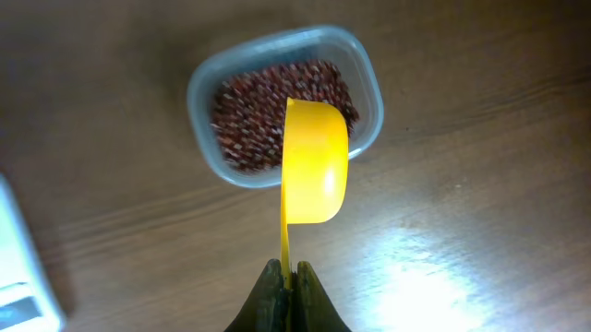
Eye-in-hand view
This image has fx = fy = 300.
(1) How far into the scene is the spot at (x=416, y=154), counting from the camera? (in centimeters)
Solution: 34.8
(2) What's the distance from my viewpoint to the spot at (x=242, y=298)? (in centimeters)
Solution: 32.6
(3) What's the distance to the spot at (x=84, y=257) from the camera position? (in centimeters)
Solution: 30.5
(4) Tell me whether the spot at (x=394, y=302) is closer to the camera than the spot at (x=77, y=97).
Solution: no
